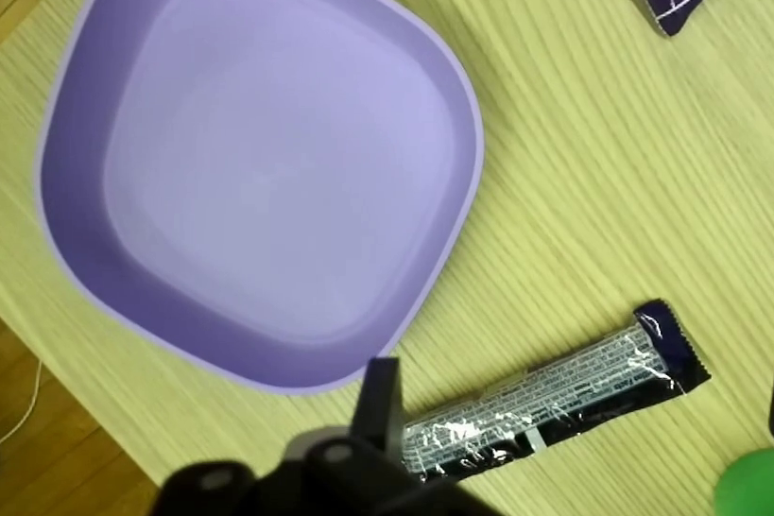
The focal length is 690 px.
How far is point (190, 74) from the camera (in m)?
0.319
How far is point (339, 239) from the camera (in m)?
0.332
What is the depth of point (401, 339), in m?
0.343
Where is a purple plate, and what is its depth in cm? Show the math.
Position in the image: (282, 179)
Endpoints: (57, 79), (453, 243)
Span in the image = √((453 - 57)² + (243 - 79)²) = 429 px
True span ≈ 18.5 cm
Depth = focal length × true span / span in the image = 690 × 18.5 / 429 = 29.8 cm
